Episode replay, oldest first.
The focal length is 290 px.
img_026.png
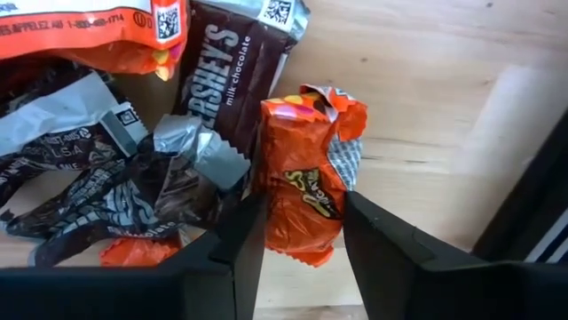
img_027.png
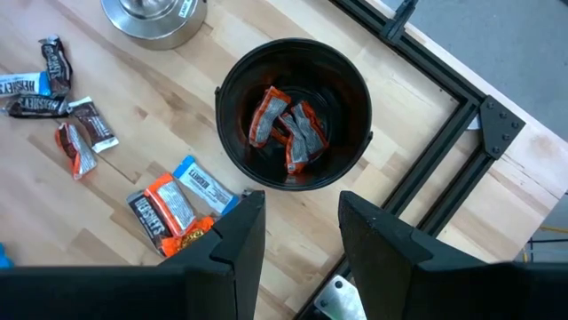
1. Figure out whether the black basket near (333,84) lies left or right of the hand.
Right.
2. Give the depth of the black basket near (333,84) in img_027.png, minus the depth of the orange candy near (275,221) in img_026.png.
24.2 centimetres.
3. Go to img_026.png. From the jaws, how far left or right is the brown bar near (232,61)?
2.4 centimetres to the left.
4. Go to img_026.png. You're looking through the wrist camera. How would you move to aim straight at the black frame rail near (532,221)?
10.2 centimetres to the right; 1.6 centimetres down.
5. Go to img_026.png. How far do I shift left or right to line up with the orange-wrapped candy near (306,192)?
0.3 centimetres to the left.
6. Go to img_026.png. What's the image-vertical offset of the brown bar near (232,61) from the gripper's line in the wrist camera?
5.3 centimetres up.
